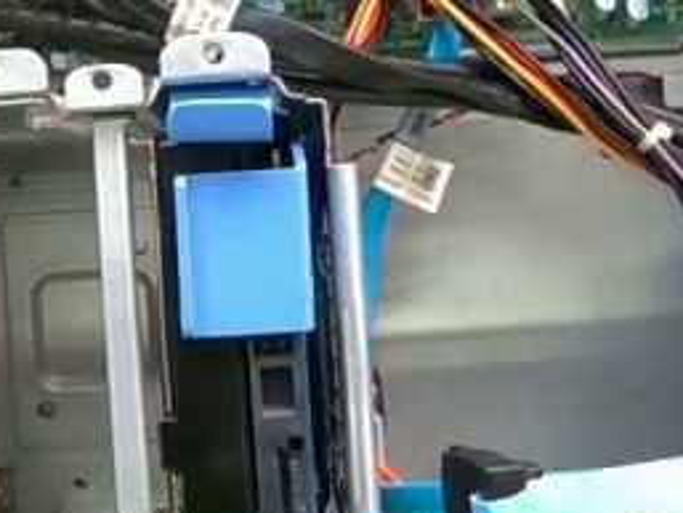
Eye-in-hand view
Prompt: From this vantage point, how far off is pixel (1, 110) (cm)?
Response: 17.7 centimetres

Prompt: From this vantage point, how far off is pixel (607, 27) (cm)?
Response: 31.3 centimetres

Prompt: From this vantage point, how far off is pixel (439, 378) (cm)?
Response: 33.4 centimetres

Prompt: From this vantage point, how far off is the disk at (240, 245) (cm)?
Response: 16.7 centimetres

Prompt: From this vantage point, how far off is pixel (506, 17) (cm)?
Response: 30.7 centimetres

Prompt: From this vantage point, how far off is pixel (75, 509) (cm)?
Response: 32.0 centimetres

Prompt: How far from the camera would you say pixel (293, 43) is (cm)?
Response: 23.7 centimetres

